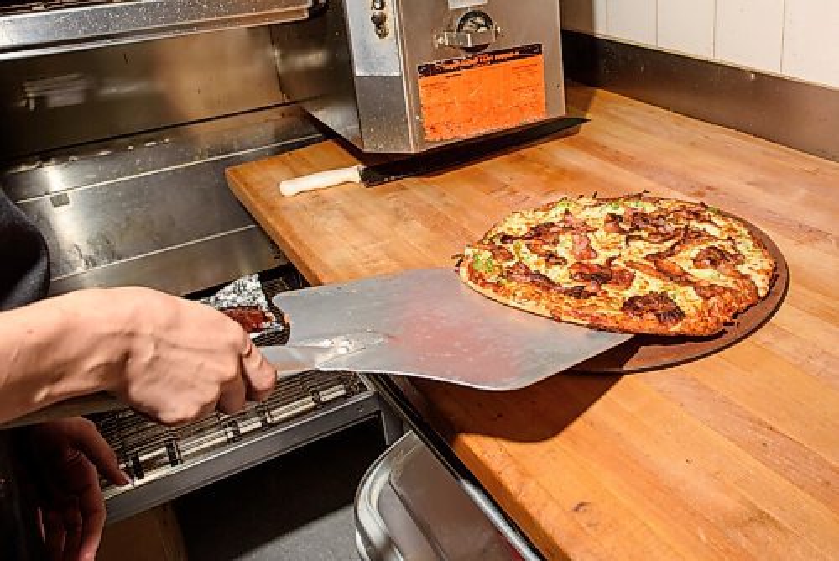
1. Please estimate how far the pizza located at (623, 264) lies from the round metal pizza pan located at (693, 346).
Measured in 3D, the distance from the pizza located at (623, 264) to the round metal pizza pan located at (693, 346) is 13.6 cm.
2. Checking: how far is the metal pizza peel located at (405, 340) from my camera right now?
The scene depth at the metal pizza peel located at (405, 340) is 112.4 cm.
3. Which is farther from the spot the photo was taken from, the spot at (195, 393) or the metal latch?
Comparing how far the spot at (195, 393) and the metal latch are from the camera, the farther is the metal latch.
4. How far from the camera would you say the round metal pizza pan is?
Looking through the camera, the round metal pizza pan is about 114.0 cm away.
